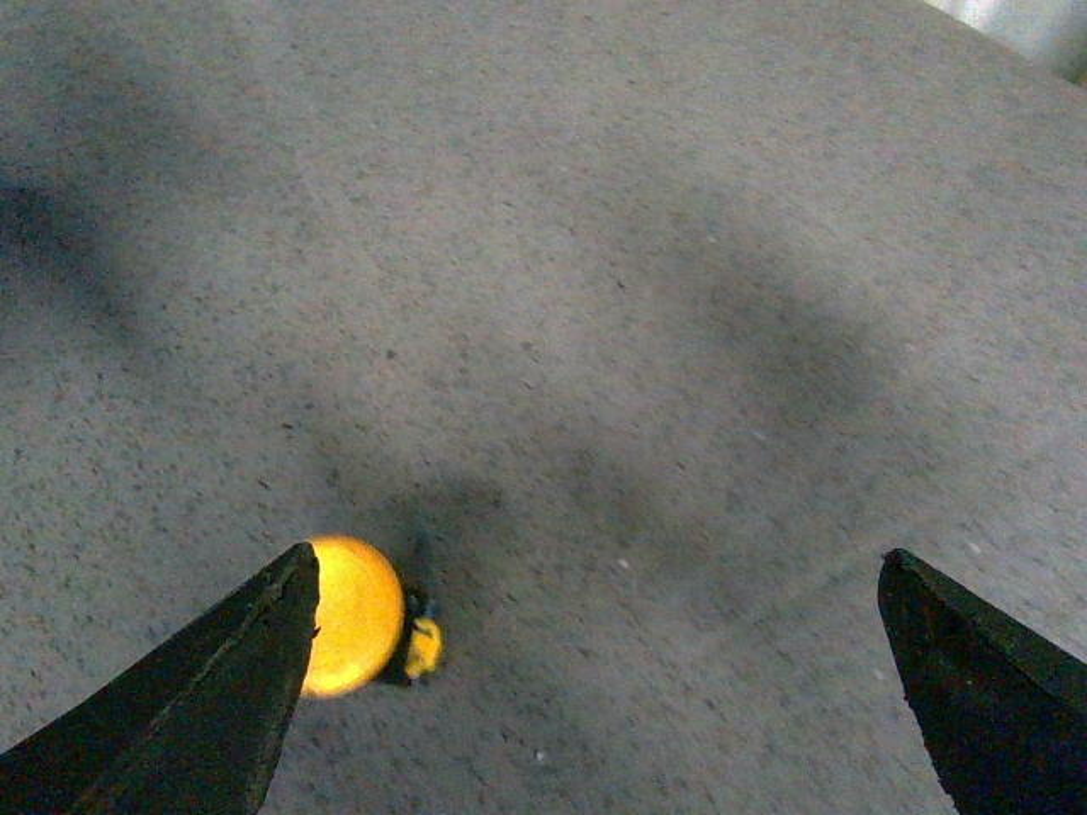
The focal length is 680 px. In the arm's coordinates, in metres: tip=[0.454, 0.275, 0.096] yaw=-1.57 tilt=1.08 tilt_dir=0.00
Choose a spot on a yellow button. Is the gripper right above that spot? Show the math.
Yellow button: at (360, 610)
Spot straight below the gripper: (554, 715)
Gap right in the picture ≈ -0.052 m
Gap up in the picture ≈ 0.013 m
Picture right, in the arm's axes = (cos(yaw), sin(yaw)) = (cos(-1.57), sin(-1.57)) = (0.001, -1.000)
Picture up, in the arm's axes = (-sin(yaw), cos(yaw)) = (1.000, 0.001)
Move = gap right × picture right + gap up × picture up = -0.052 × (0.001, -1.000) + 0.013 × (1.000, 0.001) = (0.013, 0.052) m
New position = tip + move = (0.454, 0.275) + (0.013, 0.052) = (0.467, 0.327) m
Length of the move = √(0.013² + 0.052²) = 0.054 m
Lined up (within 0.02 m)? 0.054 ≥ 0.02, so no
